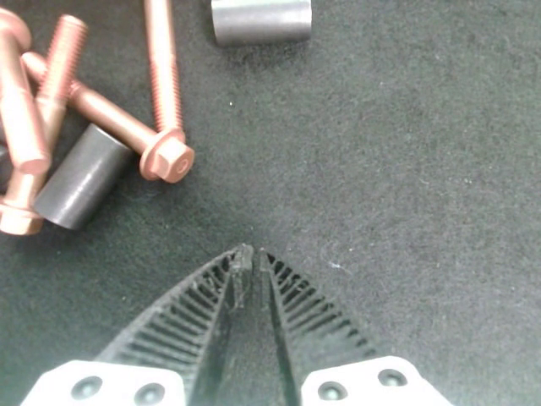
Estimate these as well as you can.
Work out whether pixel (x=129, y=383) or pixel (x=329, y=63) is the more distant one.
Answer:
pixel (x=329, y=63)
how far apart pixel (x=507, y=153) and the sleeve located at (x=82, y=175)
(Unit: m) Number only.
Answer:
0.177
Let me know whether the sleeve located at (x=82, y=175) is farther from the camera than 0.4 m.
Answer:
no
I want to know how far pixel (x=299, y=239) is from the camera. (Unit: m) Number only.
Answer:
0.167
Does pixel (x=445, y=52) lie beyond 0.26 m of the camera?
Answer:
no
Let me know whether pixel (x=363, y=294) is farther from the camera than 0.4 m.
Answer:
no
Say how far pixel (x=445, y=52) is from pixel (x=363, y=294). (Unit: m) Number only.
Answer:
0.113
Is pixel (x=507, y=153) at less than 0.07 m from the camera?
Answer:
no
